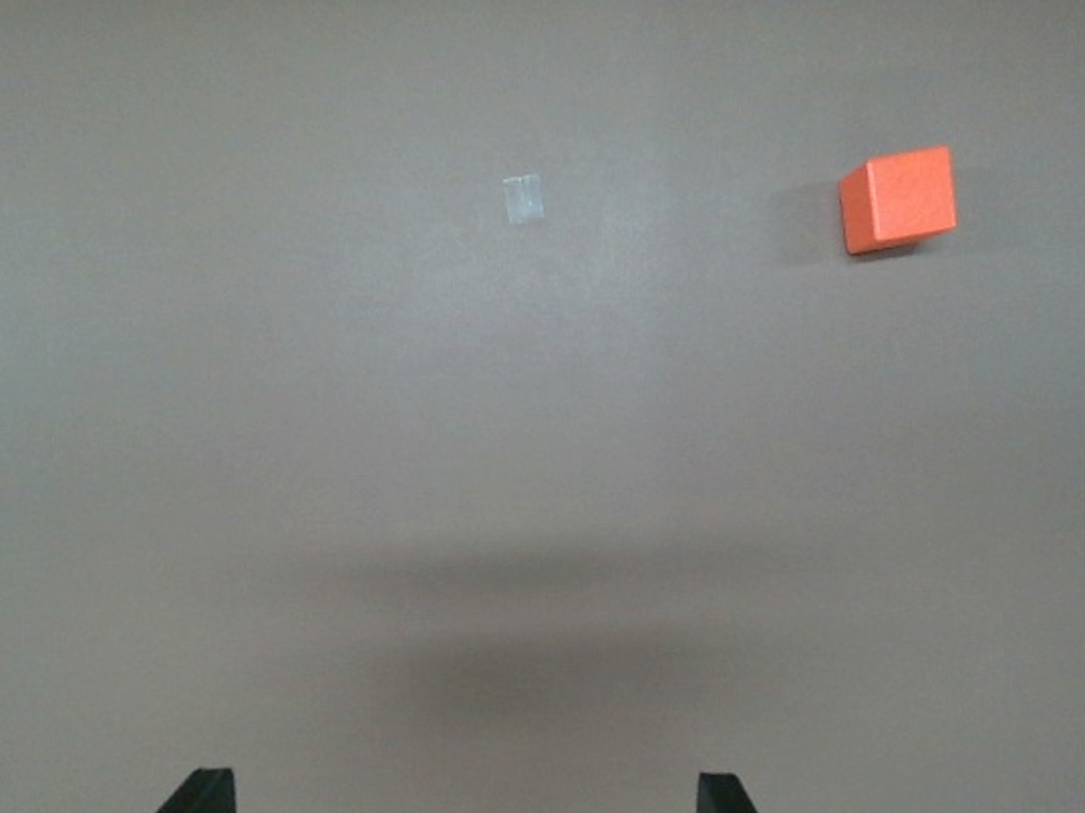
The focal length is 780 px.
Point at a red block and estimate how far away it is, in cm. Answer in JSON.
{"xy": [900, 200], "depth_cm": 47.2}
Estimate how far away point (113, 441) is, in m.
0.555
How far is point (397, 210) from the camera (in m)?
0.525
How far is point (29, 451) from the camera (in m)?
0.558
